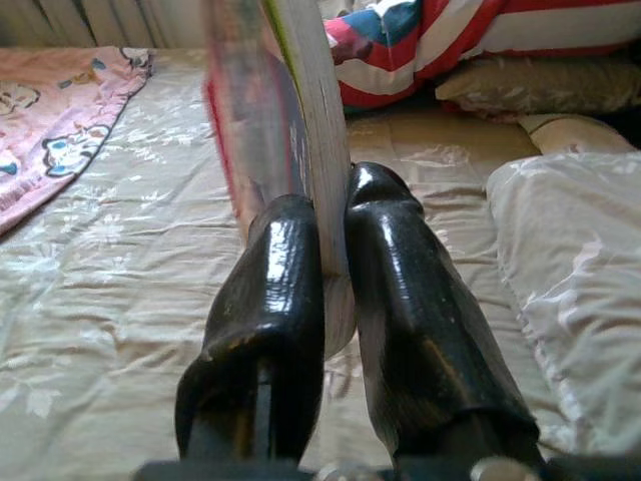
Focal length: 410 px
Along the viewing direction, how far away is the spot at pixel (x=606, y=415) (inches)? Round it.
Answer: about 14 in
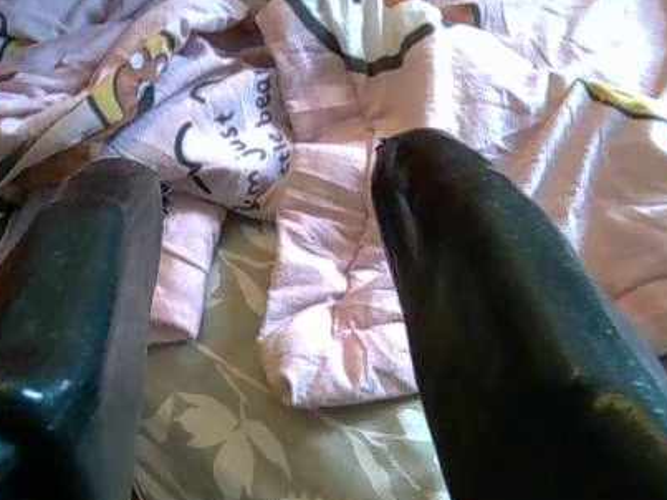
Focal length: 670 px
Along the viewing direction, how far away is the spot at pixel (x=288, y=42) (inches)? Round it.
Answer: about 18 in
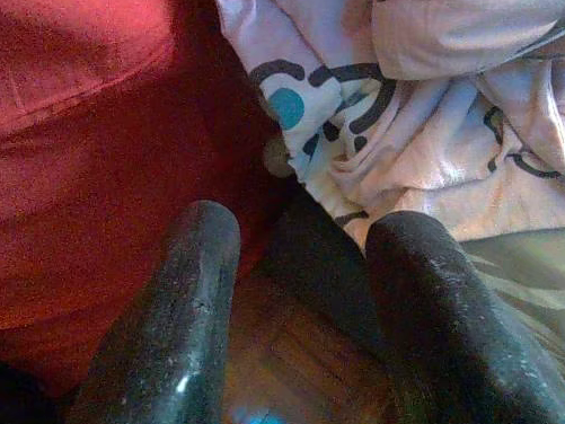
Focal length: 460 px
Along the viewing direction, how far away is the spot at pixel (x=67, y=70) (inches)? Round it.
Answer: about 8 in
